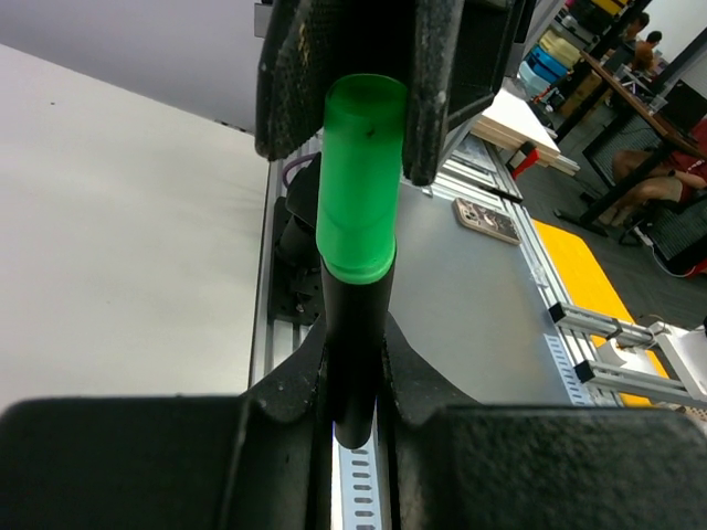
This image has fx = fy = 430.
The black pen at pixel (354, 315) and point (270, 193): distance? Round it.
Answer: around 21 inches
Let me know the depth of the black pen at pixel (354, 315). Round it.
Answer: around 4 inches
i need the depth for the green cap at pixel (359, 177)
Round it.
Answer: around 3 inches
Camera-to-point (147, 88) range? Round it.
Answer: around 26 inches
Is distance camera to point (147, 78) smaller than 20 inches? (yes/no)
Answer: no
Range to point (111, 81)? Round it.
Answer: around 26 inches
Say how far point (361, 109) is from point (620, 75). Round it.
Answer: around 166 inches
